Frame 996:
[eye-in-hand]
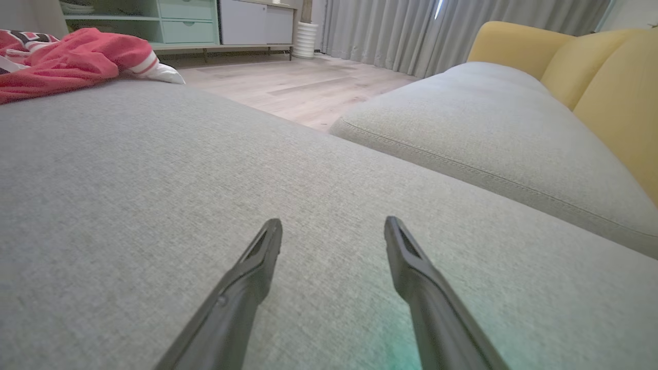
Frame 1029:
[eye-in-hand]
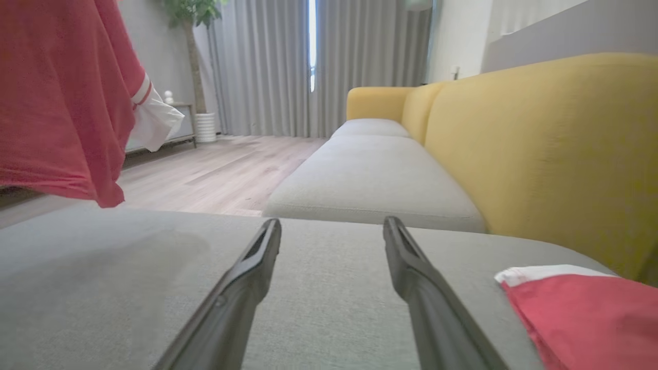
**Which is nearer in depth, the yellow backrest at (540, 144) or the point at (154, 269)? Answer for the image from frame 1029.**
the point at (154, 269)

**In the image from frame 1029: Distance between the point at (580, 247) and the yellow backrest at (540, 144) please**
approx. 23.5 centimeters

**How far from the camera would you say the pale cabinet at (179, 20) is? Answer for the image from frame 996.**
approx. 172.6 centimeters

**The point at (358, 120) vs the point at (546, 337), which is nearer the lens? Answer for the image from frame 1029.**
the point at (546, 337)

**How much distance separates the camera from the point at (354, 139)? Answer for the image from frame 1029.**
approx. 133.3 centimeters

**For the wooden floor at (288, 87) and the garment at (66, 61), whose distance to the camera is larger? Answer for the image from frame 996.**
the wooden floor

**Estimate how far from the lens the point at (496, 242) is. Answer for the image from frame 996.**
approx. 15.9 centimeters

